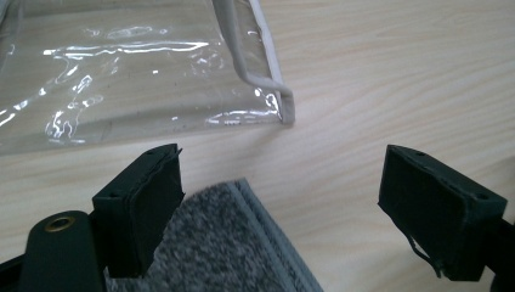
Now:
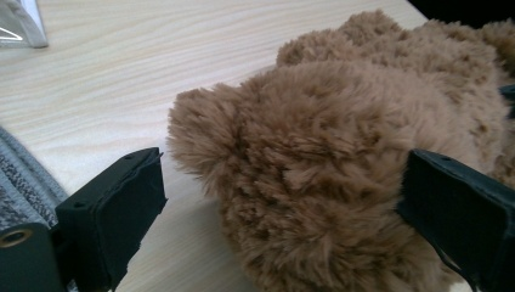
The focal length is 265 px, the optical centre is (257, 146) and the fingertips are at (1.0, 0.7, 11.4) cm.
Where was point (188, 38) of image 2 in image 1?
[420, 112]
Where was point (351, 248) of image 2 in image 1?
out of view
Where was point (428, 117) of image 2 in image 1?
out of view
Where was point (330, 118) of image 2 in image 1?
out of view
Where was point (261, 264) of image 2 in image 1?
out of view
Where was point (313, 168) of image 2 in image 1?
out of view
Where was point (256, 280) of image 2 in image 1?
out of view
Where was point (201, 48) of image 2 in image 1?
[434, 126]
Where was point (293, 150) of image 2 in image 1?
out of view
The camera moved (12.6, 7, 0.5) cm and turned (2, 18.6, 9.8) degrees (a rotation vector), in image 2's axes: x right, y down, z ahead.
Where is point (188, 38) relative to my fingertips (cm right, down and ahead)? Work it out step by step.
Match in image 1: (420, 112)
Lens distortion: small
Without the rotation = (420, 112) rotated by (-2, -18.6, -9.8) degrees = (312, 108)
Disparity in x = 312 - 188 = 124 px
Pixels from centre = 312 - 257 = 55 px
Depth = (focal length * move right - pixels from centre * move ahead) / disparity = (265 * 12.6 - 55 * 0.5) / 124 = (3339 - 27.5) / 124 = 3311.5 / 124 = 26.7 cm
Right of the camera = (x - centre x) * depth / focal length = (188 - 257) * 26.7 / 265 = -7.0 cm
Down from the camera = (y - centre y) * depth / focal length = (38 - 146) * 26.7 / 265 = -10.9 cm
From the fingertips = (right, down, depth) - fingertips = (-7.0, -10.9, 26.7) - (1.0, 0.7, 11.4) = (-8.0, -11.6, 15.3) cm
Between the fingers? no
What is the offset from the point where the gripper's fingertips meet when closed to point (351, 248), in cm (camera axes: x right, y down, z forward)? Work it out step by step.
Match in image 1: out of view, so can't triangulate
Estimated depth ~ 9.5 cm
Right of the camera = (x - centre x) * depth / focal length = (351 - 257) * 9.5 / 265 = 3.4 cm
Down from the camera = (y - centre y) * depth / focal length = (248 - 146) * 9.5 / 265 = 3.7 cm
From the fingertips = (right, down, depth) - fingertips = (3.4, 3.7, 9.5) - (1.0, 0.7, 11.4) = (2.4, 3.0, -1.9) cm
Between the fingers? no
